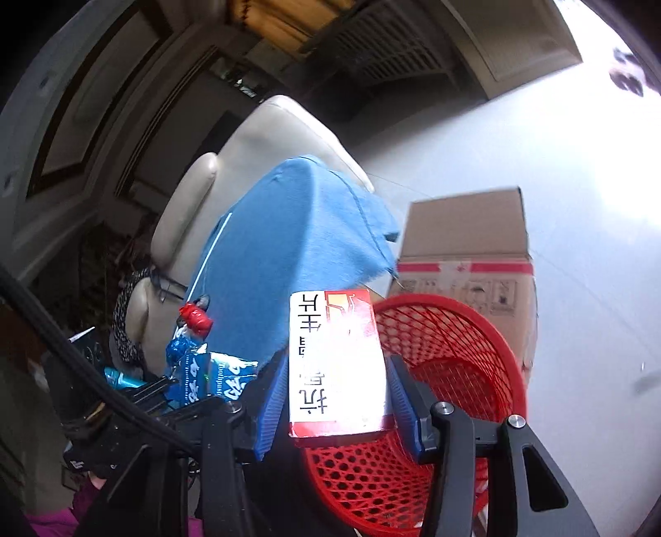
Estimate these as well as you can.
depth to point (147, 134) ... 2.971 m
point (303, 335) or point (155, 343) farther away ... Point (155, 343)
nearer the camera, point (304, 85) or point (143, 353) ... Point (143, 353)
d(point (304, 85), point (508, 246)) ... 4.511 m
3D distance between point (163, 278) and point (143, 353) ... 0.531 m
